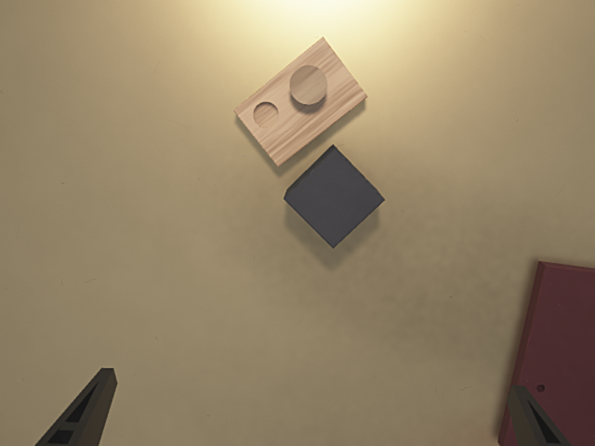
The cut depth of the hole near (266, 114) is 0.004 m.
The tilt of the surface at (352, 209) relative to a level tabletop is 0 deg.
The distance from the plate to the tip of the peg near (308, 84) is 0.011 m.
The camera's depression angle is 78 deg.
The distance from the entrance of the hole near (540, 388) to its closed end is 0.003 m.
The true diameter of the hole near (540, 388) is 0.005 m.
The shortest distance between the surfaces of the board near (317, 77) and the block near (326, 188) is 0.009 m.
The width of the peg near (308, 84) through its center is 0.020 m.
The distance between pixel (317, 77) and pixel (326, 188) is 0.059 m.
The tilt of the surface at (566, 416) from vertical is 90 deg.
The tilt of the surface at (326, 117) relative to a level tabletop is 0 deg.
